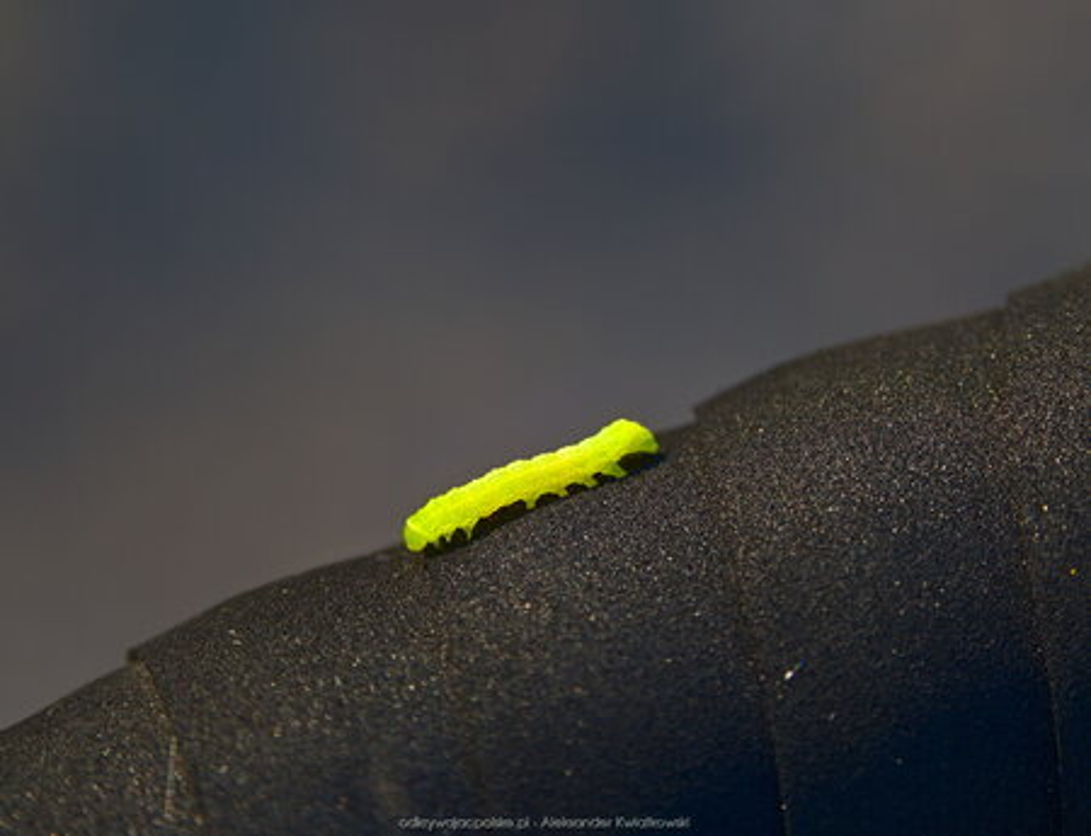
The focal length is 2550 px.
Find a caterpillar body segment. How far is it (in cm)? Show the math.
Position in the image: (529, 483)
Endpoints: (403, 536), (653, 434)
Apparent span = sqrt((653 - 403)^2 + (536 - 434)^2) = 270 px
Physical span ≈ 1.4 cm
Depth = focal length * physical span / apparent span = 2550 * 1.4 / 270 = 13.2 cm
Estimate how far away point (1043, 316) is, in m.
0.13
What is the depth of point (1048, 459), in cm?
12.6
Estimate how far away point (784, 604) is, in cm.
12.5
